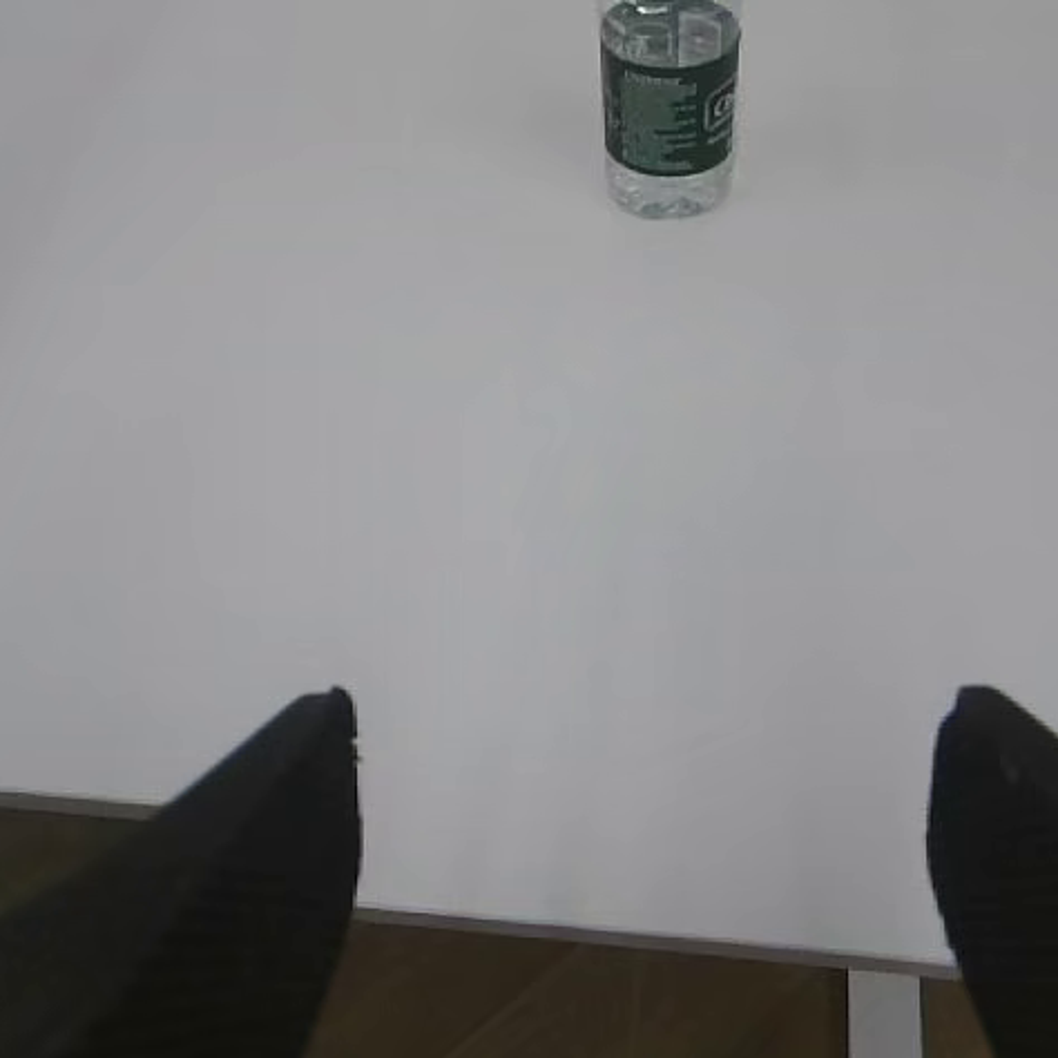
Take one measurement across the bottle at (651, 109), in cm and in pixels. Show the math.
Real size: about 5.7 cm
Edges: (603, 109), (735, 109)
Size in pixels = 735 - 603 = 132 px
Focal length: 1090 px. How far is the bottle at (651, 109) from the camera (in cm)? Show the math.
Distance from the camera = focal length * real size / size in pixels = 1090 * 5.7 / 132 = 47.1 cm
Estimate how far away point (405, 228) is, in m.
0.51
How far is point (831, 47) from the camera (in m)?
0.59
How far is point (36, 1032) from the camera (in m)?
0.06
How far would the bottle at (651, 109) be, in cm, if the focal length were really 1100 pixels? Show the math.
Distance from the camera = focal length * real size / size in pixels = 1100 * 5.7 / 132 = 47.5 cm
